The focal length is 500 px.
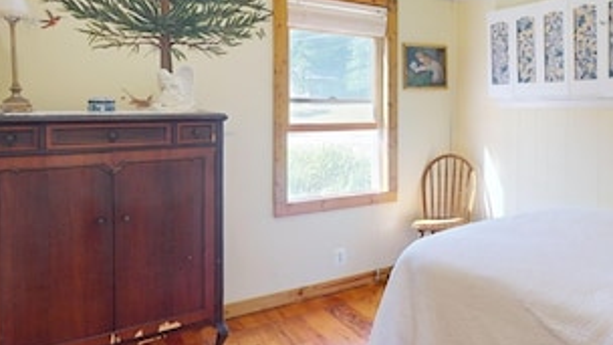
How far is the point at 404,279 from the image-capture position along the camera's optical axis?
212 centimetres

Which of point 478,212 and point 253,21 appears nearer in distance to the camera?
point 253,21

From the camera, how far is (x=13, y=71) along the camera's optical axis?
2.55m

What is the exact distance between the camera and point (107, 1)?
9.39 ft

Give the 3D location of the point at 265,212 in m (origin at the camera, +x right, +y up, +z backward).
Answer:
(-0.23, -0.26, -3.34)

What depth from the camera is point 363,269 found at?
146 inches

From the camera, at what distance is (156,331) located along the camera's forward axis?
2.50 metres

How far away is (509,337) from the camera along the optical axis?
1595 millimetres

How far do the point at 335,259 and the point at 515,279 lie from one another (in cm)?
201

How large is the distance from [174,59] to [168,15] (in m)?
0.24

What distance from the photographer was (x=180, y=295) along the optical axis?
100 inches

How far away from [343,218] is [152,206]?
1507 millimetres

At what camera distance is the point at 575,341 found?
4.46 feet

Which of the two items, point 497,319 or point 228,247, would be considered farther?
point 228,247

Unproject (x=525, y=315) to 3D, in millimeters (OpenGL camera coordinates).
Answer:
(717, -467, -1537)

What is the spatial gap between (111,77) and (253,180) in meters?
0.96

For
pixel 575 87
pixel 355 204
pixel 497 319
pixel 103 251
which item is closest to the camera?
pixel 497 319

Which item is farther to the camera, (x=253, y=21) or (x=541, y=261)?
(x=253, y=21)

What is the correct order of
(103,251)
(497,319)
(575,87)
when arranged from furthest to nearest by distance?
(575,87) > (103,251) > (497,319)

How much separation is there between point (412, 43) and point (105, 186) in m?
2.37

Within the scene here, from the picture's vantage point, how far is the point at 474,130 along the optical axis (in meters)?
3.78

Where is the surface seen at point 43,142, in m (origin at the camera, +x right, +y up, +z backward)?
(-1.00, 0.12, -2.23)

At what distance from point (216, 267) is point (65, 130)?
2.97 ft
